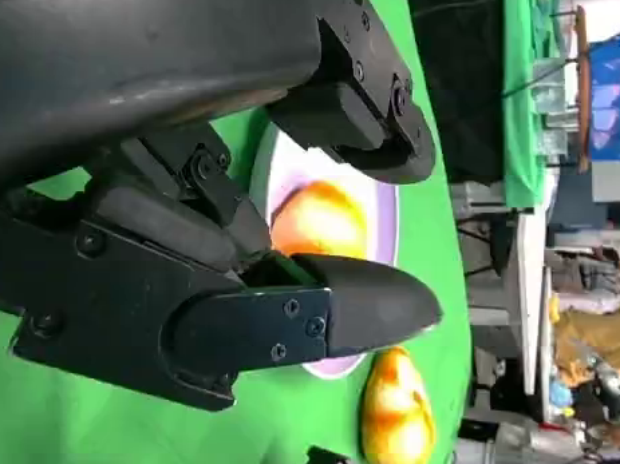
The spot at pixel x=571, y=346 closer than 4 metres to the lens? Yes
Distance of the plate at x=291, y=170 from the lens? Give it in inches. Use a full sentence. The distance from the camera to the plate at x=291, y=170 is 12.6 inches.
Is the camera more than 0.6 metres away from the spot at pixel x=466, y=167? Yes
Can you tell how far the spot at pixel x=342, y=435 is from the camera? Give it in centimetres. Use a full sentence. From where the picture was taken, the spot at pixel x=342, y=435 is about 40.2 centimetres away.
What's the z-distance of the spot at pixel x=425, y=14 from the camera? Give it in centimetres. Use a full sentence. The distance between the lens and the spot at pixel x=425, y=14 is 89.9 centimetres.
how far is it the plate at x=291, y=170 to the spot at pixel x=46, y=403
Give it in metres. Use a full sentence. The spot at pixel x=46, y=403 lies at a distance from the plate at x=291, y=170 of about 0.185 metres.
